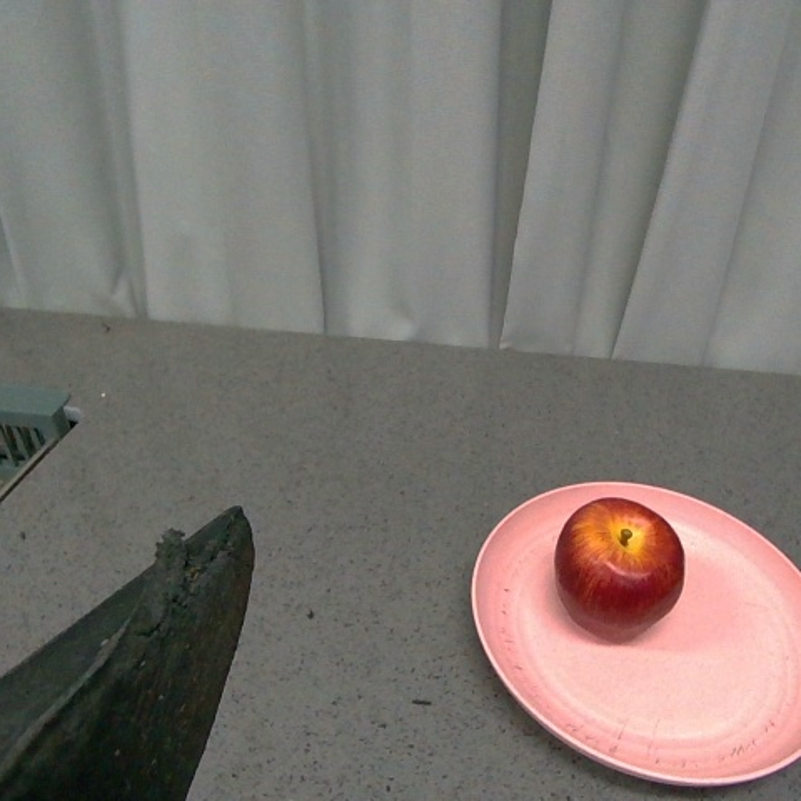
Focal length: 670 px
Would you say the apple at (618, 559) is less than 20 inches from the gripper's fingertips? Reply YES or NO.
YES
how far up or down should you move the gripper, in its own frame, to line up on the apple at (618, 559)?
down: 204 millimeters
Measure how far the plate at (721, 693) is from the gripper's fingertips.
358 millimeters
